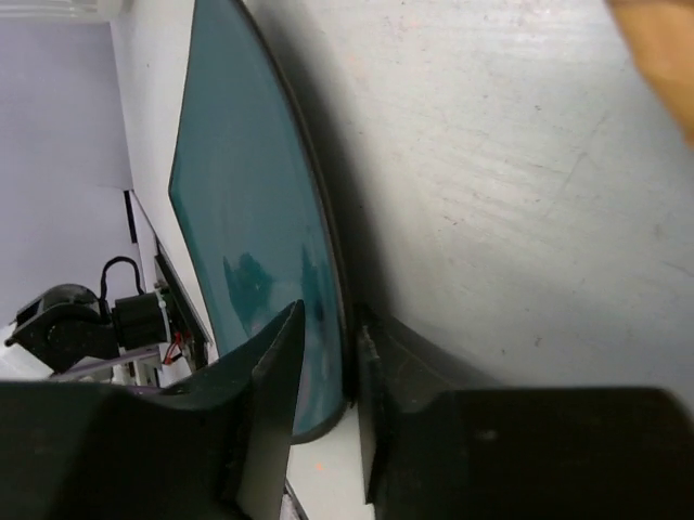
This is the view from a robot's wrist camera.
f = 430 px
The photo places the spot at <385, 57> at a depth of 116mm.
The spot at <200, 208> sits deeper in the scene than the spot at <517, 72>, by 172mm.
The spot at <279, 236> is more remote from the camera than the spot at <343, 233> by 23mm.
The estimated depth of the spot at <242, 96> from the camera is 166mm.
The spot at <278, 153> appears at a camera distance of 154mm.
